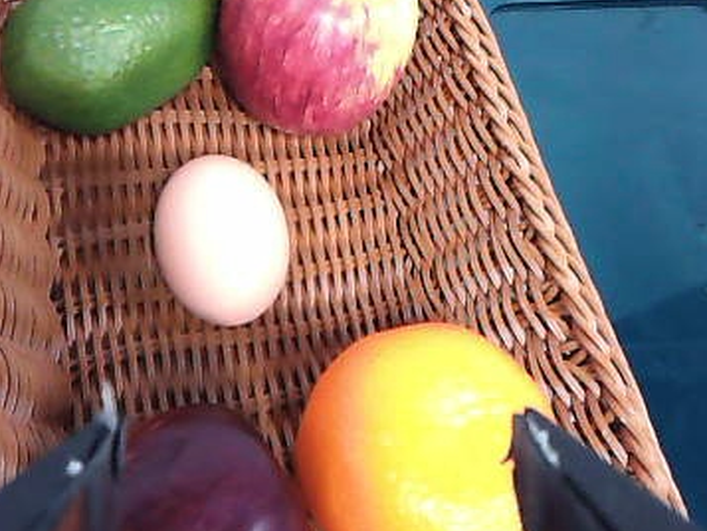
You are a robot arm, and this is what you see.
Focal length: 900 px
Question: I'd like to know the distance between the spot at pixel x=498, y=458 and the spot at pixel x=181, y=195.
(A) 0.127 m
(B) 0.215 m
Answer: A

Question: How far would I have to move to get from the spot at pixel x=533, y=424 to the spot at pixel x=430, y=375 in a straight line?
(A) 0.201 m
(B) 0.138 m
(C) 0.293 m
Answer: B

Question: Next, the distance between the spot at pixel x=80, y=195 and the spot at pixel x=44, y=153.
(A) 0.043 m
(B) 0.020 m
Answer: B

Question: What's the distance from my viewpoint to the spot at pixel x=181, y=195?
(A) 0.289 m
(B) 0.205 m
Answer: A

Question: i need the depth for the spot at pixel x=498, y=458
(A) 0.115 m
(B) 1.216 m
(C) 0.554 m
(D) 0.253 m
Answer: D

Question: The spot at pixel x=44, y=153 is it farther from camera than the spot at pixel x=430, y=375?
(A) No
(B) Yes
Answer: B

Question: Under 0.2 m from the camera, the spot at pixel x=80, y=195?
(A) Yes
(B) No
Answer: B

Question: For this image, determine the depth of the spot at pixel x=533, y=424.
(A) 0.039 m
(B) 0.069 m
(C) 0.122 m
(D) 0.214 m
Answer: C

